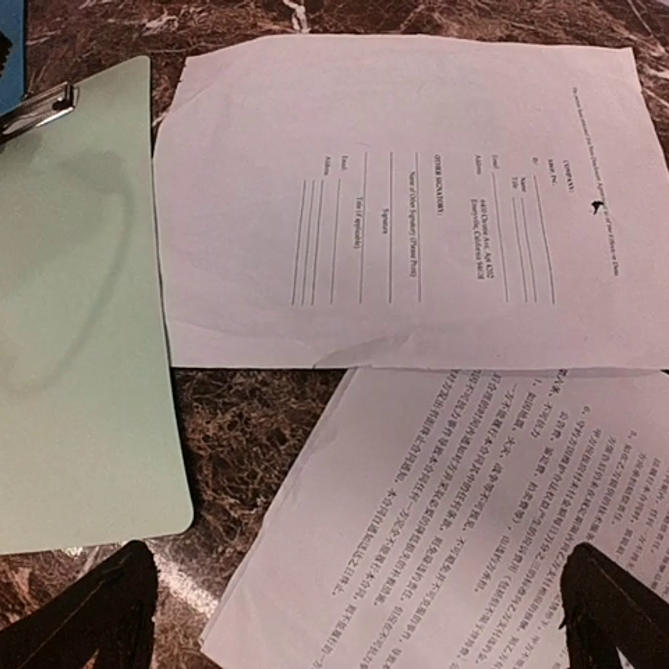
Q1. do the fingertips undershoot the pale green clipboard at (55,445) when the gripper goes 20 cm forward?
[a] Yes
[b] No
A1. b

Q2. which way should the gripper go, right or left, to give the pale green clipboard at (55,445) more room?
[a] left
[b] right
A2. b

